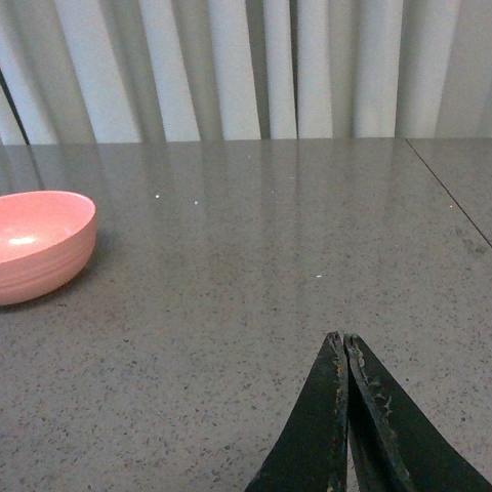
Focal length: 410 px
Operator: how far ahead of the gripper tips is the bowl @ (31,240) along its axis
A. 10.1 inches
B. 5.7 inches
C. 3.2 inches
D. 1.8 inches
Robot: A
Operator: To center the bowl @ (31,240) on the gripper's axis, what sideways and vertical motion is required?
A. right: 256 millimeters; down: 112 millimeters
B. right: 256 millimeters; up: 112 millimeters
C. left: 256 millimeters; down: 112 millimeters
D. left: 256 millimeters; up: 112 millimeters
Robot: C
